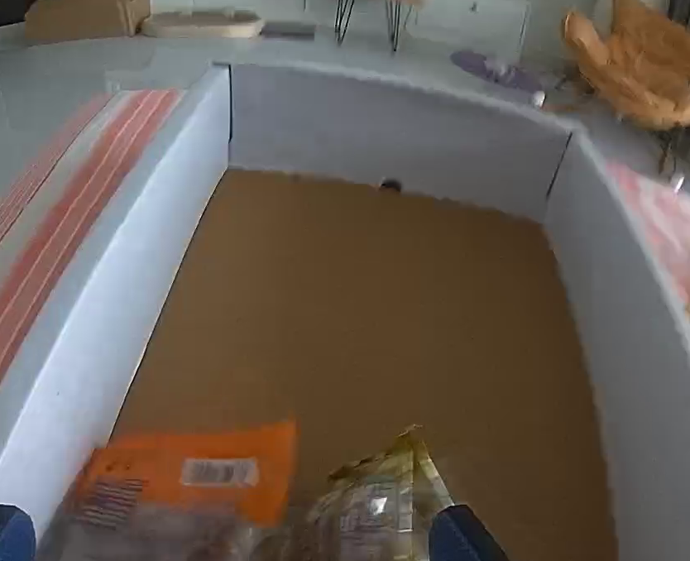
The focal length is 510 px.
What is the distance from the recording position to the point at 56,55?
2.124m

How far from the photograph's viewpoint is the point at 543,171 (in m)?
0.405

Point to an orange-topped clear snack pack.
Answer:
(173,545)

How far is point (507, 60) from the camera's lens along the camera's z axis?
8.350 ft

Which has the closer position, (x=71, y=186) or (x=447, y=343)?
(x=447, y=343)

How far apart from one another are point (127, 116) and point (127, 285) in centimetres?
32.1

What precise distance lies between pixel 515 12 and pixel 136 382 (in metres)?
2.831

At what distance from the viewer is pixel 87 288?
0.190m

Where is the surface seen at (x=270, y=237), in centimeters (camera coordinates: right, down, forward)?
(-5.2, -3.1, 36.6)

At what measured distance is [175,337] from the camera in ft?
0.939

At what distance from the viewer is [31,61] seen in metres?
2.078

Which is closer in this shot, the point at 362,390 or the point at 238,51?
the point at 362,390

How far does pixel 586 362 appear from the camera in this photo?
324 mm

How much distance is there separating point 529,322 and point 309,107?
229mm

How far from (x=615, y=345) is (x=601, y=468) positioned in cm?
7.4

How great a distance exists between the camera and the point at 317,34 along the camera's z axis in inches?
95.25

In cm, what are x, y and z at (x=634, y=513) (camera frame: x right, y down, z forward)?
(16.0, 10.9, 21.8)

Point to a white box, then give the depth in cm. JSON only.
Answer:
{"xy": [90, 330], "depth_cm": 19.6}

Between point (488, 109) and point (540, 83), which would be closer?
point (488, 109)
